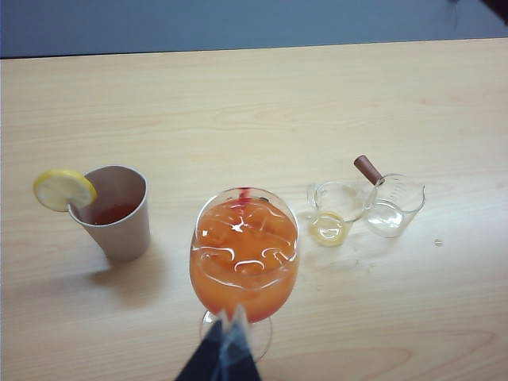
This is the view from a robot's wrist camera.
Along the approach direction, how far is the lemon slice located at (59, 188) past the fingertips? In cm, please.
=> 23.2 cm
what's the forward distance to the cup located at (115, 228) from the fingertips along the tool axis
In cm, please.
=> 21.9 cm
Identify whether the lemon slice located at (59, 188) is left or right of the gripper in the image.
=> Left
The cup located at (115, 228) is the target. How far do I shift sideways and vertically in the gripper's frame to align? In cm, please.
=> Left 13.2 cm, down 11.9 cm
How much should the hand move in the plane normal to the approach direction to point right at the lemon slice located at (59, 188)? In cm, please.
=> Left 18.2 cm, down 8.3 cm
